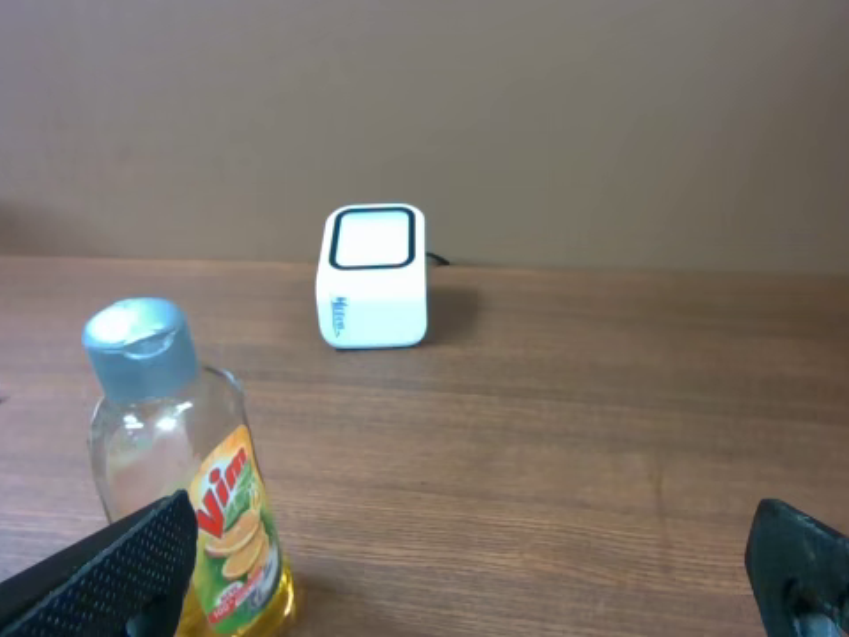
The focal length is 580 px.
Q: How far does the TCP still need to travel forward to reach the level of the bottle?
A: 89 millimeters
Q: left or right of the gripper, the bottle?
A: left
